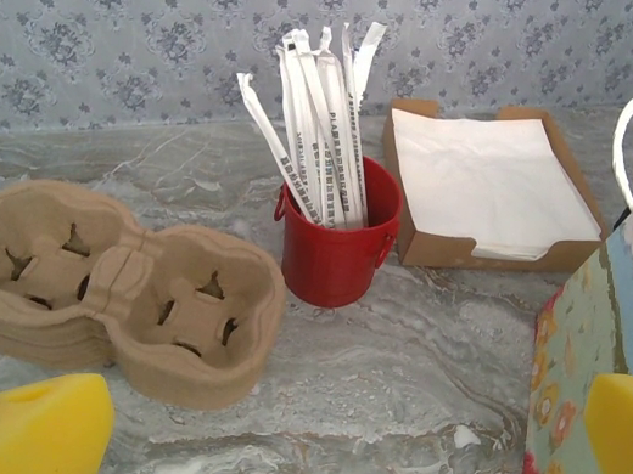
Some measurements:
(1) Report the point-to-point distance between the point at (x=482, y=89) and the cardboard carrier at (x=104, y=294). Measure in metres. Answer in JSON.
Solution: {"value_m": 0.575}
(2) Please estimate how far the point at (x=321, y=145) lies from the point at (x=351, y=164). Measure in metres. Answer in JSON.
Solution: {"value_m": 0.030}
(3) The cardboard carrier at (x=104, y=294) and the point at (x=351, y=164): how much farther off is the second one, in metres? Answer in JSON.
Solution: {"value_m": 0.097}
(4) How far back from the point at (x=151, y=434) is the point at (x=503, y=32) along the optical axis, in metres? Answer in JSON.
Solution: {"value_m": 0.222}
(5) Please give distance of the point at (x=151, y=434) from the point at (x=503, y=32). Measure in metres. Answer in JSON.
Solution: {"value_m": 0.601}
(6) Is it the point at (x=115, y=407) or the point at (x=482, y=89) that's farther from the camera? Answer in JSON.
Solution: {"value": "point at (x=482, y=89)"}
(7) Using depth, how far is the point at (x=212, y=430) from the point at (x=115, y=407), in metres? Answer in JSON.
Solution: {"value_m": 0.079}
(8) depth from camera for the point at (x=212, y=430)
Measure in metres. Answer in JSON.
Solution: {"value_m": 0.382}
